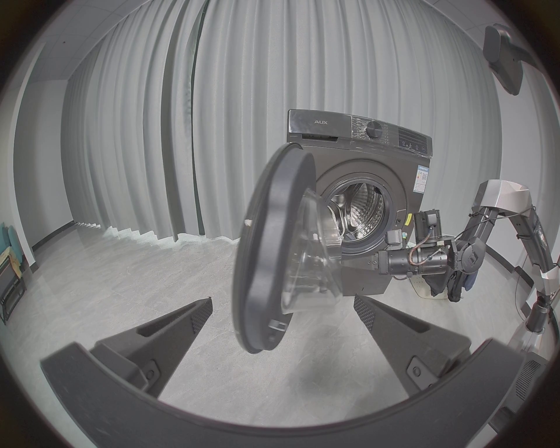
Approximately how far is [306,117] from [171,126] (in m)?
1.081

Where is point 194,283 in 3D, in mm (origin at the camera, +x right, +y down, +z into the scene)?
(-505, 358, 804)

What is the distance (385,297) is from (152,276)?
1461 millimetres

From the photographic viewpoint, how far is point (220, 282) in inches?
32.77

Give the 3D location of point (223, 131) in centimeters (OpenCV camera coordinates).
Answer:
(-39.1, -64.2, 92.4)

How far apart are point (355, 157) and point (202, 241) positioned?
1.276 metres

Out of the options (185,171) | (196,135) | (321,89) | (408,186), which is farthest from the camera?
(185,171)

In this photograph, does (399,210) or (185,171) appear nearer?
(399,210)

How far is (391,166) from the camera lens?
0.460 meters

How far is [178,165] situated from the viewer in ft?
3.301

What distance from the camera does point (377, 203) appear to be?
0.595m

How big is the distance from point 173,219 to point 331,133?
1266mm

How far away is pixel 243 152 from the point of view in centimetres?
100.2

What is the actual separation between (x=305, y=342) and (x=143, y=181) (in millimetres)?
1542

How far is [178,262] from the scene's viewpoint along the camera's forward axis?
95.6cm

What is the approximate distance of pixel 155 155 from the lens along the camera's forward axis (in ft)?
2.961

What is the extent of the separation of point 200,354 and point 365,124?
1.053 m

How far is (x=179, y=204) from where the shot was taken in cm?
113.6

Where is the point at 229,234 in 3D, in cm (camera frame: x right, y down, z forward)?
(-41.7, 8.8, 124.2)

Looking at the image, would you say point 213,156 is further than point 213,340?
Yes

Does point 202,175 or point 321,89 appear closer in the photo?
point 321,89

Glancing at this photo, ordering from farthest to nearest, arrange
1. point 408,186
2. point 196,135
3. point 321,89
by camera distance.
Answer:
point 196,135 → point 321,89 → point 408,186

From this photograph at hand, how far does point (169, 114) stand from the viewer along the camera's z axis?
0.833 metres
